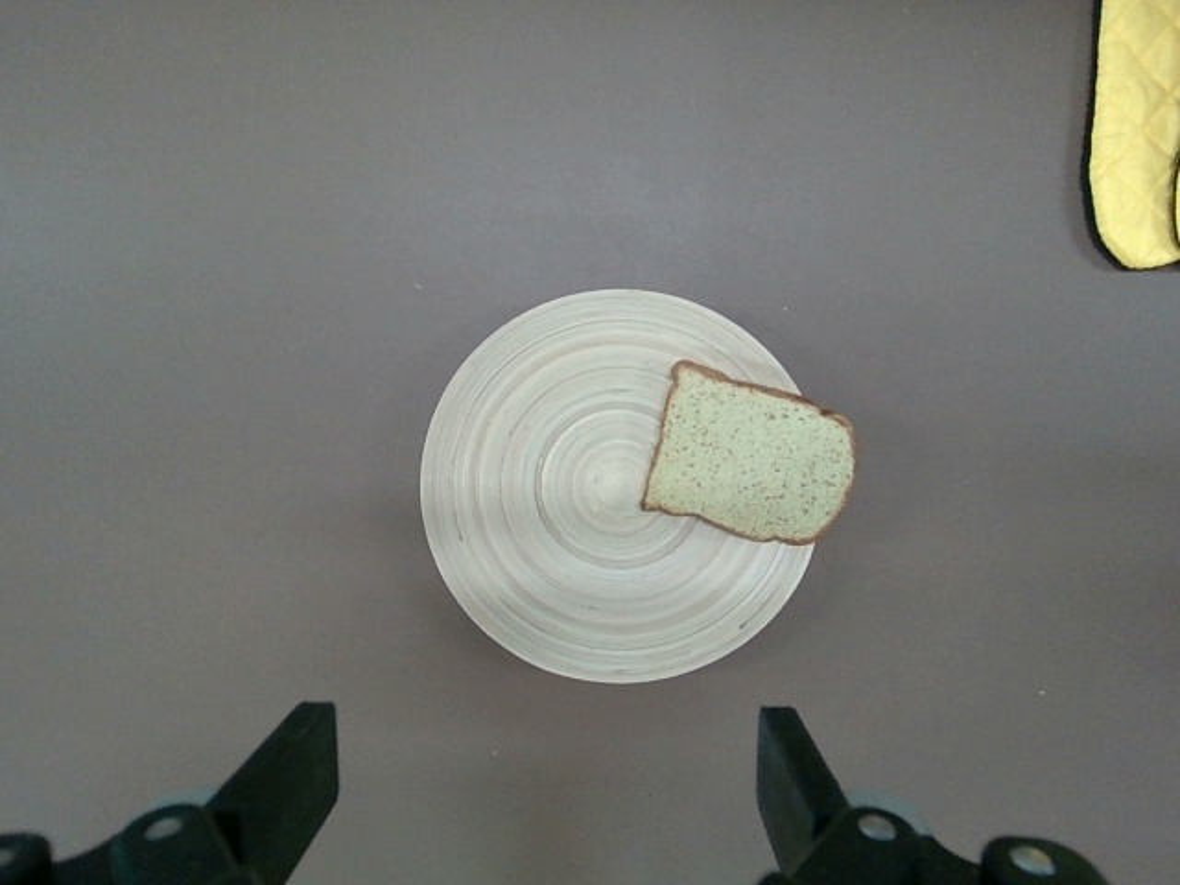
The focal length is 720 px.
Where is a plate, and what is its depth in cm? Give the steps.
Location: (596, 589)
Endpoints: (594, 291), (631, 680)
Span in the image = sqrt((631 - 594)^2 + (680 - 291)^2) = 391 px
Physical span: about 29.7 cm
Distance = focal length * physical span / span in the image = 720 * 29.7 / 391 = 54.7 cm
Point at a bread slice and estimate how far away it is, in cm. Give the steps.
Location: (751, 460)
Endpoints: (660, 433), (848, 486)
Span in the image = sqrt((848 - 660)^2 + (486 - 433)^2) = 195 px
Physical span: about 13.8 cm
Distance = focal length * physical span / span in the image = 720 * 13.8 / 195 = 51.0 cm
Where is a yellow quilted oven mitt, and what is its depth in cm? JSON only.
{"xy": [1136, 91], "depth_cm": 50.1}
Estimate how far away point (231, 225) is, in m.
0.544
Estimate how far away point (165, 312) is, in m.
0.554
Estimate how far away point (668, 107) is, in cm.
52.7
